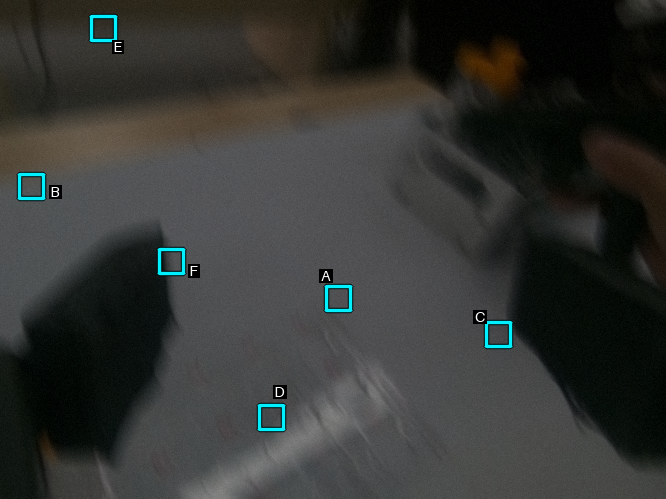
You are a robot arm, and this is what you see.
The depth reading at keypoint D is 164 millimeters.
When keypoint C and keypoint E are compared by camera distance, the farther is keypoint E.
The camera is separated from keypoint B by 306 millimeters.
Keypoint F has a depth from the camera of 291 millimeters.
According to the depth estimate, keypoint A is 305 millimeters from the camera.
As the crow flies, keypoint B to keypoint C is 345 millimeters.
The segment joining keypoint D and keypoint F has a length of 162 millimeters.
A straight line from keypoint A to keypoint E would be 2339 millimeters long.
